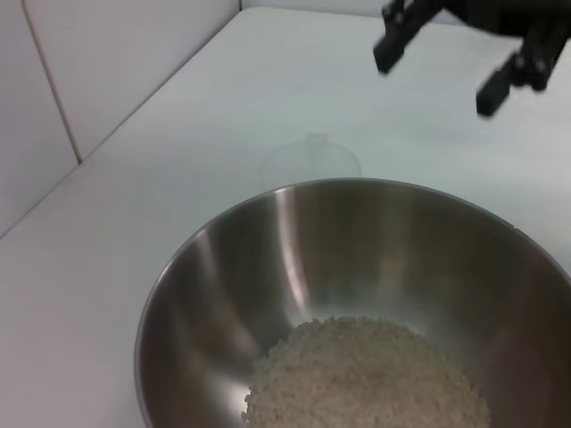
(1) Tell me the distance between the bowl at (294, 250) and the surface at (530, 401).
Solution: 15.8 cm
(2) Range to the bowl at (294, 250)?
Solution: 35.3 cm
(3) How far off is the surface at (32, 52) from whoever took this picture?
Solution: 43.7 cm
